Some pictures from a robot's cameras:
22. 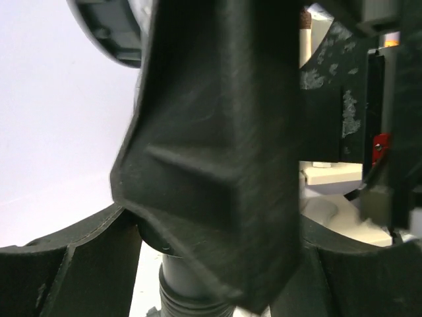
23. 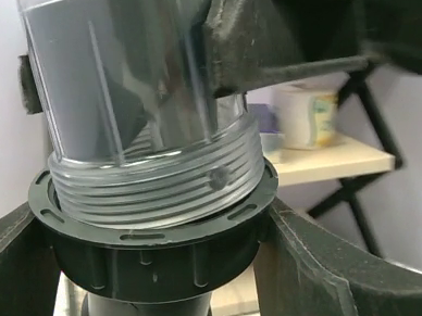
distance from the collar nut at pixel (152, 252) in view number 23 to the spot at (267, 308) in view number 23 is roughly 4 cm
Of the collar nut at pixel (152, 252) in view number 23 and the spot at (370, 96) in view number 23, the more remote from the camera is the spot at (370, 96) in view number 23.
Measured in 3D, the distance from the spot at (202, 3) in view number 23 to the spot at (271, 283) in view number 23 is 7 cm.
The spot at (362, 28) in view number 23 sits 14 cm from the camera.
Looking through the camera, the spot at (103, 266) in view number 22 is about 9 cm away.
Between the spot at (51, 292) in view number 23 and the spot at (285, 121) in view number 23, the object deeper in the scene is the spot at (285, 121) in view number 23.
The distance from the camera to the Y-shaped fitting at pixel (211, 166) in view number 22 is 6 cm.
